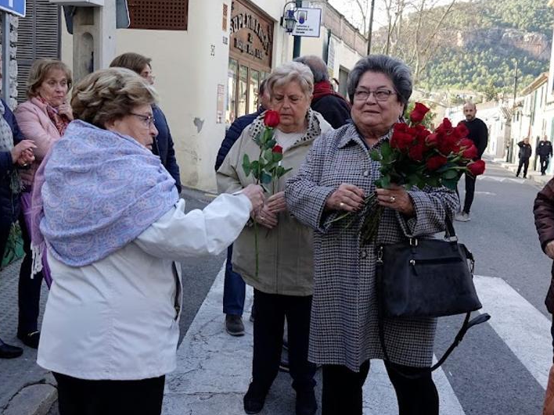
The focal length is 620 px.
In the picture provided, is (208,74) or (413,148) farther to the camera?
(208,74)

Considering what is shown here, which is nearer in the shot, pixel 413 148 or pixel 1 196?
pixel 413 148

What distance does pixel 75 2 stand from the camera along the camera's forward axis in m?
6.03

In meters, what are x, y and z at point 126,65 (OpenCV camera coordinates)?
(-1.08, -1.02, 4.51)

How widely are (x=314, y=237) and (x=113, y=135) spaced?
118cm

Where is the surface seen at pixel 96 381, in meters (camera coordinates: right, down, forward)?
(-0.62, 0.60, 2.17)

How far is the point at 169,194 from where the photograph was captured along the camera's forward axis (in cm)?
210

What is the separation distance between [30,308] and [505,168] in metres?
35.7

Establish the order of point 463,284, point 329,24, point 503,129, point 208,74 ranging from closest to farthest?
1. point 463,284
2. point 208,74
3. point 329,24
4. point 503,129

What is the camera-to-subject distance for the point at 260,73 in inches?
661

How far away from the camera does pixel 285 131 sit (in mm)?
3559

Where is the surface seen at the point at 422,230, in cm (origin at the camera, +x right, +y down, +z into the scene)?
(63, 10, 263)

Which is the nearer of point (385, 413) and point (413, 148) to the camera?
point (413, 148)

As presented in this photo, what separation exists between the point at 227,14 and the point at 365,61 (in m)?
10.3

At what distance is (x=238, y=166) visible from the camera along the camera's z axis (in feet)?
11.9

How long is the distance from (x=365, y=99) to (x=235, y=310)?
2563mm

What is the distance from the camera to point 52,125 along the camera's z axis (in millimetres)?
4322

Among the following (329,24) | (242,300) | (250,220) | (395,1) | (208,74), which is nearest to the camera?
(250,220)

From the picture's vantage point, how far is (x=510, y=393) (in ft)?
13.1

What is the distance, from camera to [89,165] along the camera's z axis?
205cm

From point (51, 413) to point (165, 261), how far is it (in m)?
1.90

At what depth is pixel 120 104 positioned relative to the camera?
2.15 meters

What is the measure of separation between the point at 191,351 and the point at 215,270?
7.48ft
